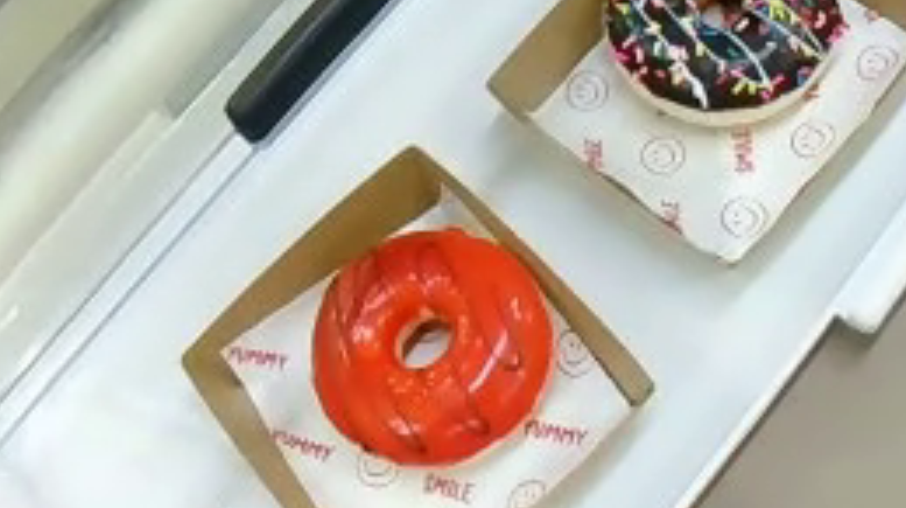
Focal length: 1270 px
the red-glazed donut located at (453, 285) width	9.1 cm
est. distance the brown paper box located at (414, 180) to the sprinkled chocolate donut located at (725, 19)	14.4 cm
